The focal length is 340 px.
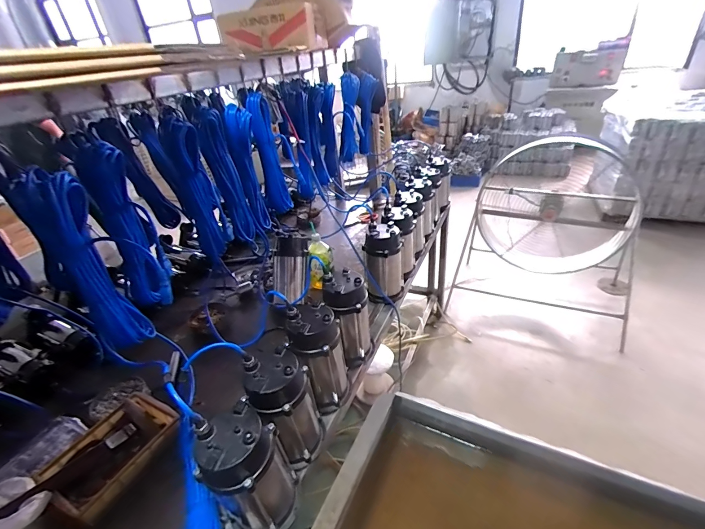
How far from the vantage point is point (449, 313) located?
85.80 inches

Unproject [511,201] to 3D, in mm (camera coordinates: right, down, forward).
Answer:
(938, -370, 2035)

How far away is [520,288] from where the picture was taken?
2.589 m

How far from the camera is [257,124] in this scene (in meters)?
0.921

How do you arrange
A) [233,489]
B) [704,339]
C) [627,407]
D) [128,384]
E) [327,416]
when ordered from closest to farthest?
[233,489], [327,416], [128,384], [627,407], [704,339]

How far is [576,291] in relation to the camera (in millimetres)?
2380

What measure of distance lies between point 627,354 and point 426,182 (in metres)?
1.448

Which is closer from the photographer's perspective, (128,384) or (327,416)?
(327,416)

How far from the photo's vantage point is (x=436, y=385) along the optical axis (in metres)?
1.831

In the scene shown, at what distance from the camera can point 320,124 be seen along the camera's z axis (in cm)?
120.5

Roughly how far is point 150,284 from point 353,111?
1.019 metres

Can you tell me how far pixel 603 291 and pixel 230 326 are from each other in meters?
2.367

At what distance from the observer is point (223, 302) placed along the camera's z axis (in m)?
1.291

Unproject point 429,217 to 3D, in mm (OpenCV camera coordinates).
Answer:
(329, -200, 1470)

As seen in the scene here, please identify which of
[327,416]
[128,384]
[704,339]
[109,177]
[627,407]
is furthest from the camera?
[704,339]

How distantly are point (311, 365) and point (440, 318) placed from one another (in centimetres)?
152.8

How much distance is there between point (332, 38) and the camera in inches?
48.48

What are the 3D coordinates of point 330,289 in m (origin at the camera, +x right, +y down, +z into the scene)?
(-0.055, 0.064, 0.872)

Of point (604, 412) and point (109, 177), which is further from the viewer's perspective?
point (604, 412)

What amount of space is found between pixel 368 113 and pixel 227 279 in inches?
37.70

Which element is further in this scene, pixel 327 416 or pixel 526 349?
pixel 526 349

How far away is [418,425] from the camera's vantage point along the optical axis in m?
0.899

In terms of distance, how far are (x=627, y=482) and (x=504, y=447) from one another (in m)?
0.237
